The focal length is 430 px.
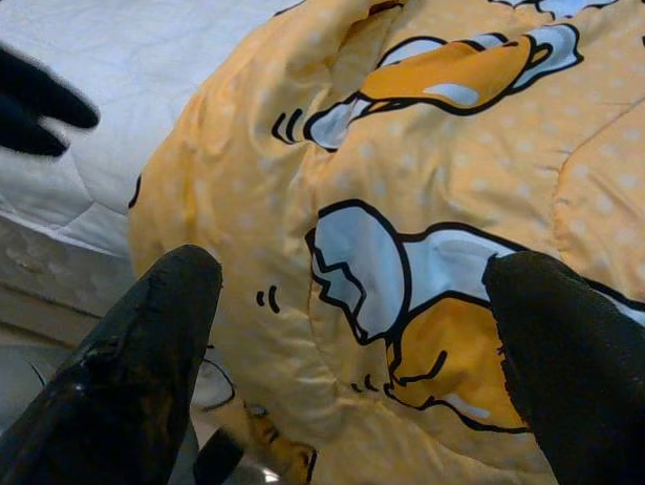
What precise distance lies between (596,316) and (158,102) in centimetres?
43.8

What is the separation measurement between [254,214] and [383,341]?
0.137m

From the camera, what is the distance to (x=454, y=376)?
0.308m

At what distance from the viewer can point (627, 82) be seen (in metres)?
0.334

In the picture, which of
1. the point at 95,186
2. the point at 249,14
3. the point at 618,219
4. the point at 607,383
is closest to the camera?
the point at 607,383

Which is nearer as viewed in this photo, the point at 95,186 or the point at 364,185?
the point at 364,185

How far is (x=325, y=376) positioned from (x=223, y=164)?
200 mm

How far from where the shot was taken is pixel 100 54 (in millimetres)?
489

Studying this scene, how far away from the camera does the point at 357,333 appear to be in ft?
1.109

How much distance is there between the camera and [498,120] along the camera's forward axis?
323mm

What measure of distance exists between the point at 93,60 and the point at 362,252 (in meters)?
0.405

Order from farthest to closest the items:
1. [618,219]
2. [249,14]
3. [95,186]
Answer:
[249,14], [95,186], [618,219]

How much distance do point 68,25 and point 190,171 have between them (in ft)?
1.190

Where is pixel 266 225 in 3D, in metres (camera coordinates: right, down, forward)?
(-0.041, -0.013, 0.313)

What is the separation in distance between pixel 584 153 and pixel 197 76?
36.5cm

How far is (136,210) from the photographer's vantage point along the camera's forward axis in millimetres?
381

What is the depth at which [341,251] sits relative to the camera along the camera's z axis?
12.16 inches

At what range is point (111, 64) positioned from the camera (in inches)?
18.60

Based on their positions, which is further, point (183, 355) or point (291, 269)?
point (291, 269)

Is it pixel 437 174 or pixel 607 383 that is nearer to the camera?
pixel 607 383

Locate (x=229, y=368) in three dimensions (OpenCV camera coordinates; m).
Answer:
(-0.091, 0.122, 0.411)

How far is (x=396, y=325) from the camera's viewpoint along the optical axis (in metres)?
0.309

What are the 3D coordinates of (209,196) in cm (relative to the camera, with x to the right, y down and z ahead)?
(-9.1, -3.7, 33.8)
